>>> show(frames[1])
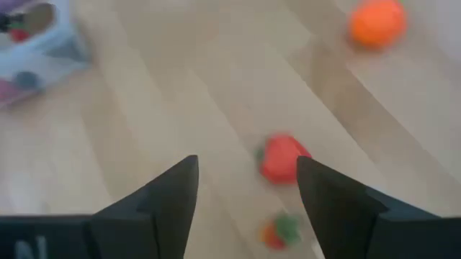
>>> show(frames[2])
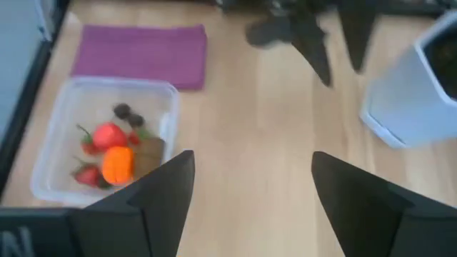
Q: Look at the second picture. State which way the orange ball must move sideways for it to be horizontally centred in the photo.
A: Right.
